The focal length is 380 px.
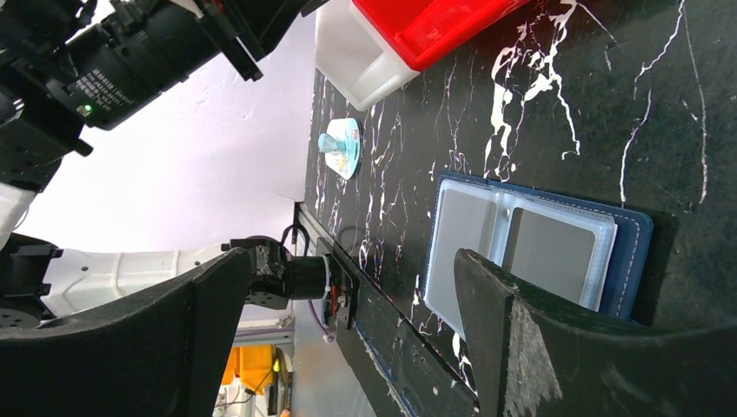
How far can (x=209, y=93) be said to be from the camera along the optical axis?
71.0 centimetres

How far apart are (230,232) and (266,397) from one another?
0.48 meters

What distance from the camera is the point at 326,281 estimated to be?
0.53m

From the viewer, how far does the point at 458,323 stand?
24.1 cm

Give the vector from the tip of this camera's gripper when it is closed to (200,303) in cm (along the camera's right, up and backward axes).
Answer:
(-4.0, -0.8, 4.4)

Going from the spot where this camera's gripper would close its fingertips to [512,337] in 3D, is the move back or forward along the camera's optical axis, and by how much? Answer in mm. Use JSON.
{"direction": "back", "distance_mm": 58}

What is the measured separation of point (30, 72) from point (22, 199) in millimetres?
120

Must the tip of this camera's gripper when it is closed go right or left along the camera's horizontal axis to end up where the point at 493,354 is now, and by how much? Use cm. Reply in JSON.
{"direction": "right", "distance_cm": 4.3}

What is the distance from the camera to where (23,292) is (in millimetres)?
397

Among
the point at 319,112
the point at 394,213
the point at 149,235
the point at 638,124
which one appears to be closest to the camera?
the point at 638,124

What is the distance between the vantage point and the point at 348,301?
1.562 feet

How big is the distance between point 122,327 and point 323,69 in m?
0.34

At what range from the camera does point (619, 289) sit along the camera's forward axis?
0.482 feet

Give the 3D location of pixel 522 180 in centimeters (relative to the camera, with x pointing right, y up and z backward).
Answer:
(8.6, 1.8, -20.9)

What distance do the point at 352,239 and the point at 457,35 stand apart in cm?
30.7

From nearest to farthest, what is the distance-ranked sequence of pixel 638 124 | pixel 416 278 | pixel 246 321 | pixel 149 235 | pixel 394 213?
pixel 638 124, pixel 416 278, pixel 394 213, pixel 149 235, pixel 246 321

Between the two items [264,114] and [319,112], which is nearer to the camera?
[319,112]

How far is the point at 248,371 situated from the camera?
93.7 centimetres

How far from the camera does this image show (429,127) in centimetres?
30.8

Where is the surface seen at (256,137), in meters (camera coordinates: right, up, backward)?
(-0.226, 0.150, -0.757)

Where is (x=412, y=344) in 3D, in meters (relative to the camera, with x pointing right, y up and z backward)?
(0.038, -0.115, -0.327)

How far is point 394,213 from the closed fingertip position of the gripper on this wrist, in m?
0.22

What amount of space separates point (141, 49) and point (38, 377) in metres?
0.25

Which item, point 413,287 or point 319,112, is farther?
point 319,112

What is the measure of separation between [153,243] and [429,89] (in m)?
0.67

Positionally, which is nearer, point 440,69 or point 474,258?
point 474,258

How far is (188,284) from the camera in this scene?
0.10 metres
